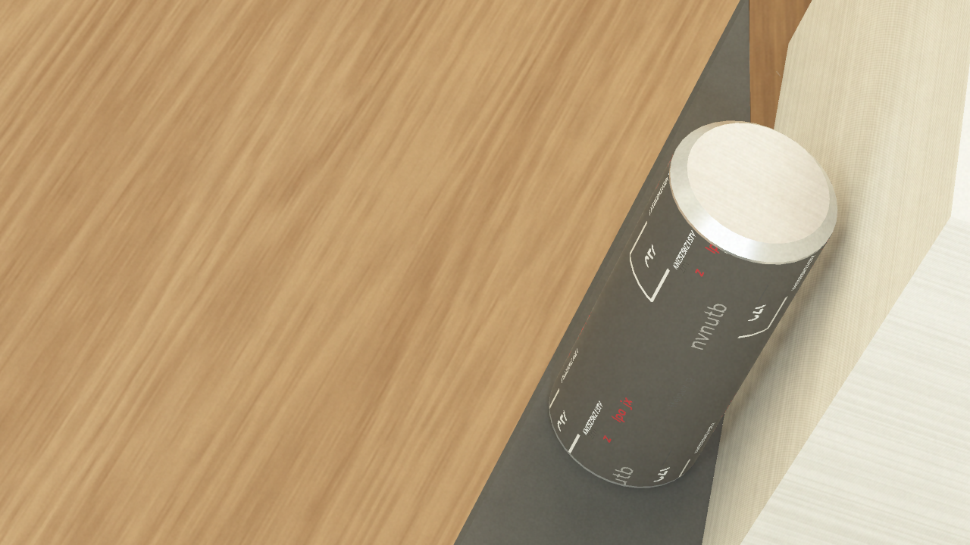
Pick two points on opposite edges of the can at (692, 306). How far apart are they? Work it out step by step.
Physical span ≈ 5.2 cm
Edges: (617, 261), (762, 348)
Span in the image = √((762 − 617)² + (348 − 261)²) = 169 px
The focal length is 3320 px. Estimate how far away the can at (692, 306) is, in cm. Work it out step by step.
Distance from the camera = focal length × physical span ÷ span in the image = 3320 × 5.2 ÷ 169 = 102.2 cm
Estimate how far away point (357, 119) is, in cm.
224.3
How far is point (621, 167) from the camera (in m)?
2.283
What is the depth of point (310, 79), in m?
2.253
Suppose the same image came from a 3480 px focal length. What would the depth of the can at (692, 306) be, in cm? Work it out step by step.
Distance from the camera = focal length × physical span ÷ span in the image = 3480 × 5.2 ÷ 169 = 107.1 cm
